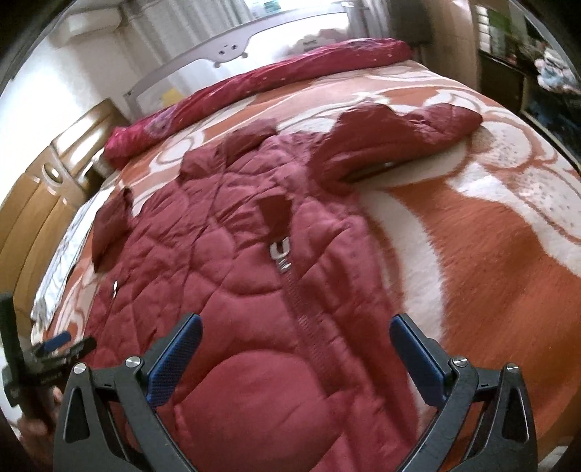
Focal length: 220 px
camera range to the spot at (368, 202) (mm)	274
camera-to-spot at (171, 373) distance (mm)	71
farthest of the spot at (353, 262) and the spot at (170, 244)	spot at (170, 244)
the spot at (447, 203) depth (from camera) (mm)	227
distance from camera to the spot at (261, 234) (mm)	257
